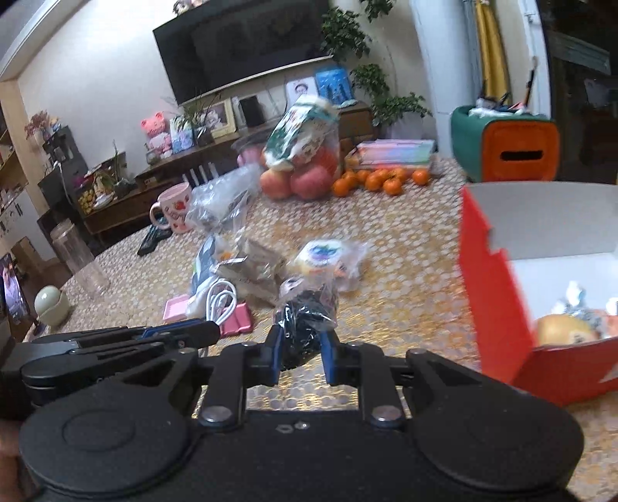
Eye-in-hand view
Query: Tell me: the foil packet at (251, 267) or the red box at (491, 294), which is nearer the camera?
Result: the red box
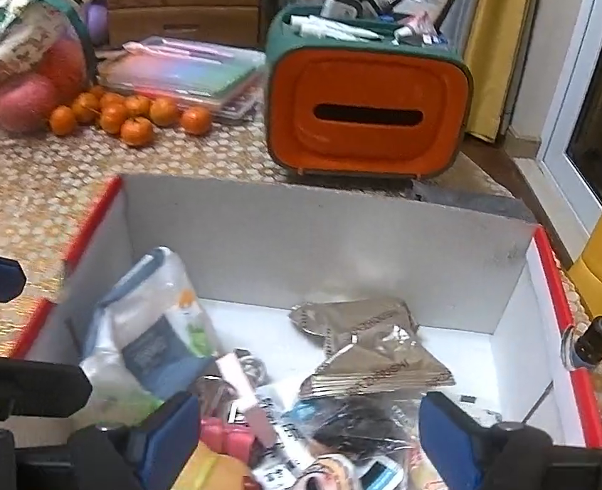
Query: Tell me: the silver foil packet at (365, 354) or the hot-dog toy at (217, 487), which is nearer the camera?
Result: the hot-dog toy
